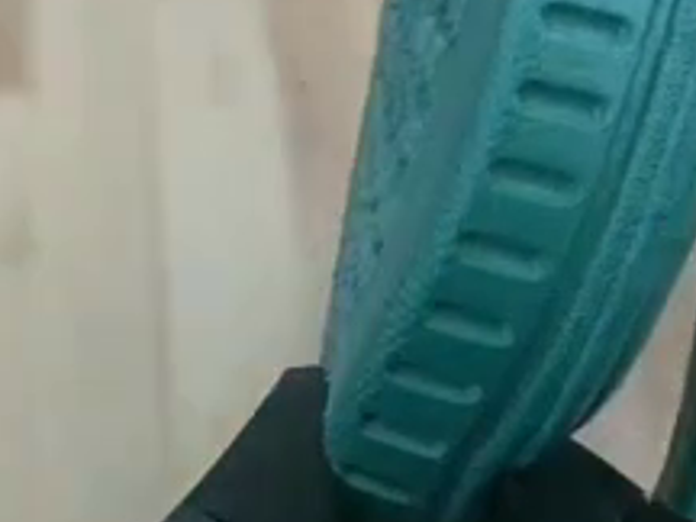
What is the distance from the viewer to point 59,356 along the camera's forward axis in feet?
1.050

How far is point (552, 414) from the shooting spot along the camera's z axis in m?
0.079

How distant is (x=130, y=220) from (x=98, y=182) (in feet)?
0.064

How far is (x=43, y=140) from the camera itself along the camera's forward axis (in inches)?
14.25

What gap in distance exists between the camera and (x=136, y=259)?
34.1 centimetres

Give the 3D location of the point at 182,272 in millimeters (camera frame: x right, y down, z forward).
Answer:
(-54, 3, 340)

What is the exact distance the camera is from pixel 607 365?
0.255ft

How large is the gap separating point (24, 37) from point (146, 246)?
0.105 m

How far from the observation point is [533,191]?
73 millimetres

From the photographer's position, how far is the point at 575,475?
81 millimetres

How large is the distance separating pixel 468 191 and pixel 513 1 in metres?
0.014

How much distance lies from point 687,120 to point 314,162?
0.985ft

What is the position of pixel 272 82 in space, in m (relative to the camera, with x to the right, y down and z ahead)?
(-0.029, -0.066, 0.386)

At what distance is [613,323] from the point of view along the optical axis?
0.076 metres

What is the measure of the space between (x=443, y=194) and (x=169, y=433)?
0.251 metres

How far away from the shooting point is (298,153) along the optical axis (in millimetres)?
370

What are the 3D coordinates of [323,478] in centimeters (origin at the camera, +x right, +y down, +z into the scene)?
(-0.2, 1.6, 8.0)
